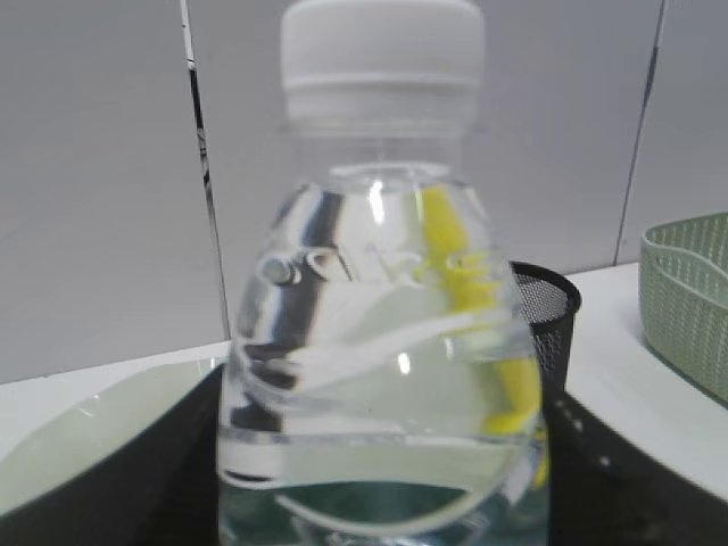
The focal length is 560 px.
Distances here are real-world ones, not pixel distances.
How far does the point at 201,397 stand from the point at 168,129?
1.107 feet

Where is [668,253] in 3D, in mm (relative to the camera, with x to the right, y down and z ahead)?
(210, 0, 390)

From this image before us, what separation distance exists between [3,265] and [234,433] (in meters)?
0.374

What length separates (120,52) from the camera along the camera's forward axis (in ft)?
1.212

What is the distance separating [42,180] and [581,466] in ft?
1.318

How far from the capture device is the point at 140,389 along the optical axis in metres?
0.328

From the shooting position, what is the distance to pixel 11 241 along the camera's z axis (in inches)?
15.49

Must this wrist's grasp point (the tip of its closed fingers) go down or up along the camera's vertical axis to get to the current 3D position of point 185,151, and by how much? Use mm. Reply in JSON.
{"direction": "up", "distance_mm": 108}

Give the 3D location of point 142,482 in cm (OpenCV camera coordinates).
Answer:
(-2.9, 3.0, 7.4)

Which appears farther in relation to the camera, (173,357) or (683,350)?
(173,357)

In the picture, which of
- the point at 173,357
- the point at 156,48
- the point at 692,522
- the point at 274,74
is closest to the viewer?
the point at 692,522

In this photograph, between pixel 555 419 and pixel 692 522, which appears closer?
pixel 692 522

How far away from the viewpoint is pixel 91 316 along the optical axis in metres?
0.432

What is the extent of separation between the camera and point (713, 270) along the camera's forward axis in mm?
353

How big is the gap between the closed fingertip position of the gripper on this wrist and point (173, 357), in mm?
376

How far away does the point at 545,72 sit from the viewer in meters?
0.470

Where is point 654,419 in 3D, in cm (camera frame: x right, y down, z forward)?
(19.1, 10.9, 37.1)

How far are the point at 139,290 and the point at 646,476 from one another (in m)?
0.418

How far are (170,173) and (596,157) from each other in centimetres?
37.6

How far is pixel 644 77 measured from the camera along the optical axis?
1.646ft

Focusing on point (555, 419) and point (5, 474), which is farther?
point (5, 474)

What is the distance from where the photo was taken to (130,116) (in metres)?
0.386

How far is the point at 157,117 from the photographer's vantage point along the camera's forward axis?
1.287 ft

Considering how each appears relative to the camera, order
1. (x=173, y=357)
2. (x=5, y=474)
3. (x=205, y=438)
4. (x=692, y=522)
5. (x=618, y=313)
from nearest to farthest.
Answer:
(x=692, y=522)
(x=205, y=438)
(x=5, y=474)
(x=173, y=357)
(x=618, y=313)

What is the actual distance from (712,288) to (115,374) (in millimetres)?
427

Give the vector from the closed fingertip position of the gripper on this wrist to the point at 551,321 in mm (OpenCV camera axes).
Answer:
(97, 1, 179)

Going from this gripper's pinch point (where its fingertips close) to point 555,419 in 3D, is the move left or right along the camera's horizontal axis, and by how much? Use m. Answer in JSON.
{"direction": "right", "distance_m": 0.029}
